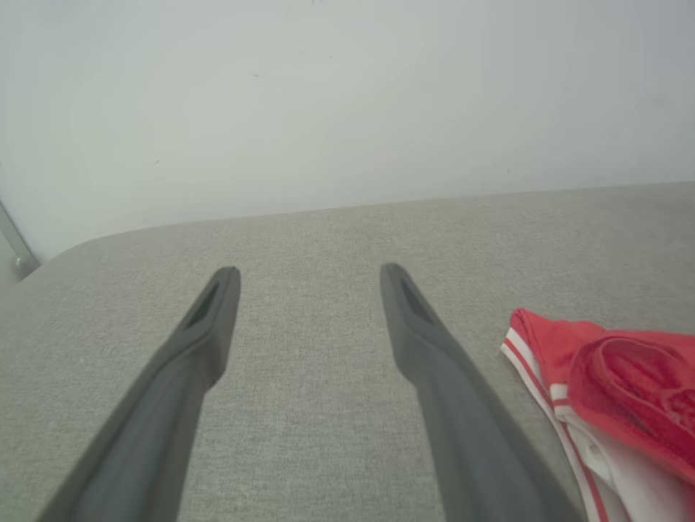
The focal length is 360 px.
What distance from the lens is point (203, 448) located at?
19.8 cm

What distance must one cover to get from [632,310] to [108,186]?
77.3cm

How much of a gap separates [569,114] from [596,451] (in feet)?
1.905

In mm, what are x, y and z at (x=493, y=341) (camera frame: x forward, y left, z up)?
(246, -99, -54)

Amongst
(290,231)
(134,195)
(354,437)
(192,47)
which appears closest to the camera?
(354,437)

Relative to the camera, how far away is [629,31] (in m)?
0.515

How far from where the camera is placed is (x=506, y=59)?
53.0 centimetres

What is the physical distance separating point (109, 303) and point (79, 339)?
0.153 feet

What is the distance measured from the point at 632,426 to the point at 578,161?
60.3 cm

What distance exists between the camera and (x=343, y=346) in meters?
0.252

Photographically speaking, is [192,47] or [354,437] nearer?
[354,437]

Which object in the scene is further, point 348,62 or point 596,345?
point 348,62

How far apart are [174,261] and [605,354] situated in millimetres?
375

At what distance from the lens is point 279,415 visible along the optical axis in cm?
21.2

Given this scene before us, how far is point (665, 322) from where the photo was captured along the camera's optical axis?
24.6 centimetres

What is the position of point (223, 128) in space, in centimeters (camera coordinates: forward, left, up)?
(57.6, 20.7, 22.3)

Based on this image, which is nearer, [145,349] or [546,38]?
[145,349]

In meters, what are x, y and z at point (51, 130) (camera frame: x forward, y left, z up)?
(0.571, 0.518, 0.228)

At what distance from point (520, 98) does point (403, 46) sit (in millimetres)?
207

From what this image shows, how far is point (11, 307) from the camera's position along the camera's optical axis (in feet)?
1.121

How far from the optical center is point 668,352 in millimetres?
174

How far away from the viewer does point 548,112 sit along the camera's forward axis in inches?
22.64

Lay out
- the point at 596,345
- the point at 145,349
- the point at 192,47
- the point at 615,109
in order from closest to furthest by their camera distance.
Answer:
the point at 596,345 → the point at 145,349 → the point at 192,47 → the point at 615,109
